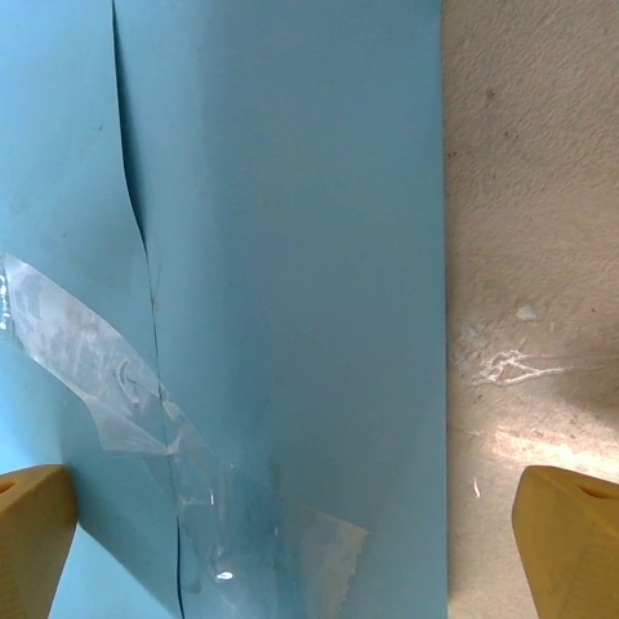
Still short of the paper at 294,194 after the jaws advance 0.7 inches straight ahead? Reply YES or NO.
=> YES
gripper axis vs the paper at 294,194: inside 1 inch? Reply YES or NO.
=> NO
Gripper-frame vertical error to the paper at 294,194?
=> up 1.8 inches
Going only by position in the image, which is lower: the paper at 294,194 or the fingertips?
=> the fingertips
